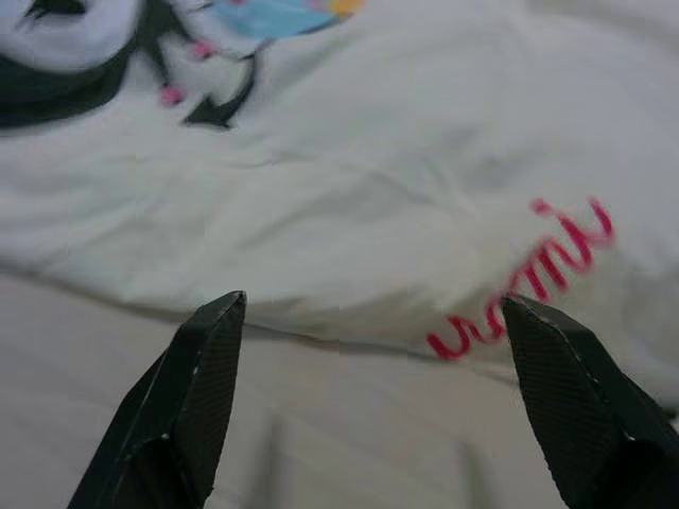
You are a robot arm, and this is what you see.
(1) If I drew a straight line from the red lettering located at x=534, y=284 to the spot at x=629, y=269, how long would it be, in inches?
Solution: 1.6 in
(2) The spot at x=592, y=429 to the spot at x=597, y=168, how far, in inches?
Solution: 6.3 in
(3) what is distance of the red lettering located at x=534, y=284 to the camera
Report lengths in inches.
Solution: 7.2 in
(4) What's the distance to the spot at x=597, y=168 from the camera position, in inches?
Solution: 7.7 in
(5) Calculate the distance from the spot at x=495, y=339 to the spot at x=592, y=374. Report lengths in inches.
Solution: 4.7 in
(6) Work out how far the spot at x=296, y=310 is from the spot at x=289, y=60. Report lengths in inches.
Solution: 4.6 in
